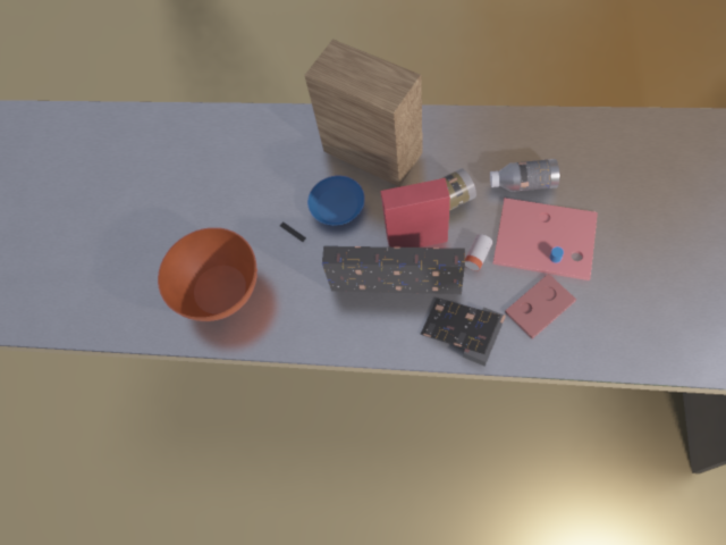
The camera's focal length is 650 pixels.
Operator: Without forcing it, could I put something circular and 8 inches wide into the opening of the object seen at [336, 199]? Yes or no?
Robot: no
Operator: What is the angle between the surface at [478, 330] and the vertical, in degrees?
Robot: 73
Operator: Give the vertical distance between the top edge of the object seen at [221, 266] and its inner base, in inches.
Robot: 3
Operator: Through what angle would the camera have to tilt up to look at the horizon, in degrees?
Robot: 65
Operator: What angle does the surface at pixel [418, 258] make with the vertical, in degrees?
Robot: 90
